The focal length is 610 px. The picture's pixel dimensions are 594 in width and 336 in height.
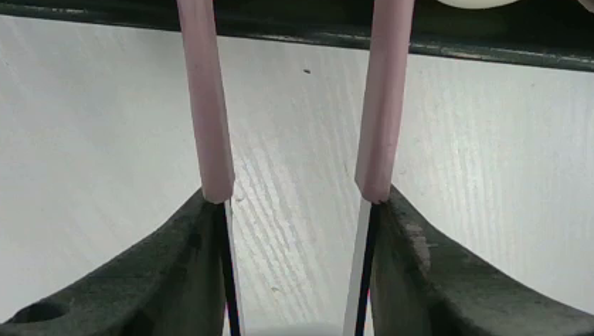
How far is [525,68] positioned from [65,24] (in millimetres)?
140

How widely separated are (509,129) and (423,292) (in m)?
0.15

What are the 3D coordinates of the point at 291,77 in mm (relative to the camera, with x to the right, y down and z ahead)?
(-2, -27, 182)

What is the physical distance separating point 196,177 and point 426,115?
0.259 ft

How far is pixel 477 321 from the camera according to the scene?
0.07 m

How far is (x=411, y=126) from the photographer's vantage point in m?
0.20

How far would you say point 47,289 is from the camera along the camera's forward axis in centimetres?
23.4

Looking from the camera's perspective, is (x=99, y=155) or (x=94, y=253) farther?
(x=94, y=253)

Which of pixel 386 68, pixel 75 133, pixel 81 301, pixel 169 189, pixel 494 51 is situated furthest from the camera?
pixel 169 189

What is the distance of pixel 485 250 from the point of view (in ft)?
0.87

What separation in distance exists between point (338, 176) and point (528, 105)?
0.229 feet

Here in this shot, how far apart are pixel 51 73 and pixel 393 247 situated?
0.11 m

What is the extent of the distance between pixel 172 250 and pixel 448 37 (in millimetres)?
92

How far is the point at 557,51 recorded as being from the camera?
0.16 metres

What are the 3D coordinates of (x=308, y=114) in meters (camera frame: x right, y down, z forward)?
(0.004, -0.017, 0.193)

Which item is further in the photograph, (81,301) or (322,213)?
(322,213)

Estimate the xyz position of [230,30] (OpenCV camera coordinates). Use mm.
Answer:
(-15, -32, 139)

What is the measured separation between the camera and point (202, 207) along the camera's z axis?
11.7 cm

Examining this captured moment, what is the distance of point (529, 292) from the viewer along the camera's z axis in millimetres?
81

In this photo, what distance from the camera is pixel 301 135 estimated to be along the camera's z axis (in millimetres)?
199

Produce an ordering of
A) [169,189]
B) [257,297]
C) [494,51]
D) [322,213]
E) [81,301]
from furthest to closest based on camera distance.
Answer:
[257,297]
[322,213]
[169,189]
[494,51]
[81,301]

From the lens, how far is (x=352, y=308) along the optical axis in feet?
0.90
